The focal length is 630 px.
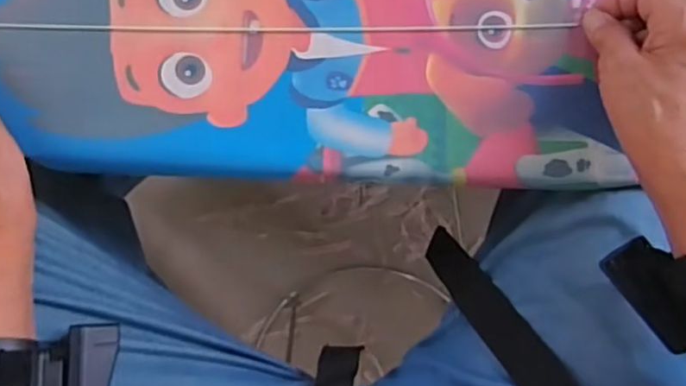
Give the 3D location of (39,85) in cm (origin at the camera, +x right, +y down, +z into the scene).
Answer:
(-20.2, -7.4, 42.1)

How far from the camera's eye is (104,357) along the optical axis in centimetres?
39.5

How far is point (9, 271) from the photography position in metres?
0.37

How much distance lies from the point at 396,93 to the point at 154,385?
0.25 m

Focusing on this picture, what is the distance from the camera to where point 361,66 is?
1.405ft

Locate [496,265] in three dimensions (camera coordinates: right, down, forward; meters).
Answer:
(0.120, 0.054, 0.490)

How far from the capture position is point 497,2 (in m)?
0.43

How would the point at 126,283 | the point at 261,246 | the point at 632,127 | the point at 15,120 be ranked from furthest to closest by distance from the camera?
1. the point at 261,246
2. the point at 126,283
3. the point at 15,120
4. the point at 632,127

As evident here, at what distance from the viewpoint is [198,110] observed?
1.402 feet

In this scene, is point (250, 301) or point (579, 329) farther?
point (250, 301)

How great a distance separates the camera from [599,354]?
1.405ft

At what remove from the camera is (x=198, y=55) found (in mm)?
424

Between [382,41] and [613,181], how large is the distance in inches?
7.50

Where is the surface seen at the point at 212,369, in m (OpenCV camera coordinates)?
(-0.088, 0.118, 0.444)

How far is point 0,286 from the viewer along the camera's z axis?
0.36 meters

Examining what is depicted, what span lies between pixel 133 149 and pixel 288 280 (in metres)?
0.56

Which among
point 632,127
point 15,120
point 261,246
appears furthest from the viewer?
point 261,246

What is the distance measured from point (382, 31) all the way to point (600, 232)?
0.21 meters

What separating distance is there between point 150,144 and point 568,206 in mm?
303

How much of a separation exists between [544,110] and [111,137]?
0.980 ft

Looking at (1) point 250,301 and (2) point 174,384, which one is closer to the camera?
(2) point 174,384

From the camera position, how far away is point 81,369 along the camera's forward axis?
38.6 centimetres

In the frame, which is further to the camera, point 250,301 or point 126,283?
point 250,301
